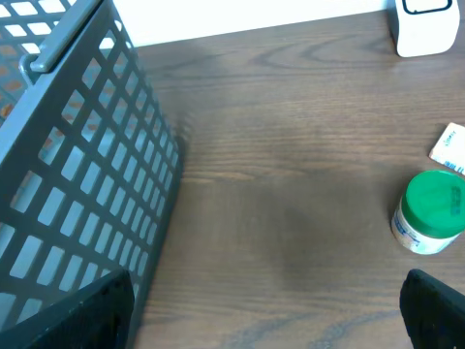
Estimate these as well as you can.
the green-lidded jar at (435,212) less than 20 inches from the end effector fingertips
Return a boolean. True
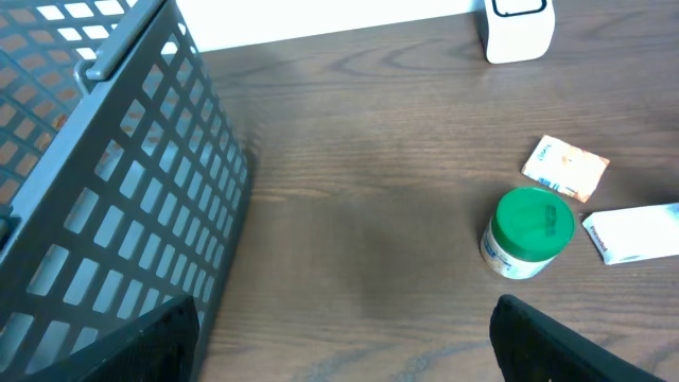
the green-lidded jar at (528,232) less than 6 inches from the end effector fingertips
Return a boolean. False
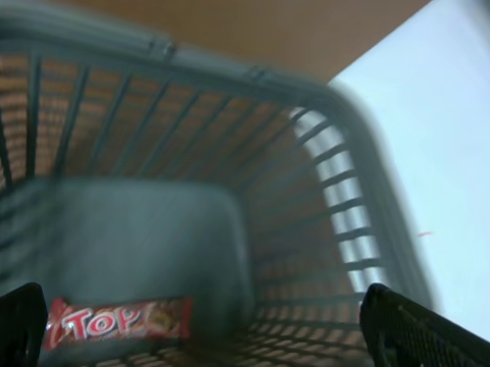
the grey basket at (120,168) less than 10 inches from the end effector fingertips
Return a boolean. False
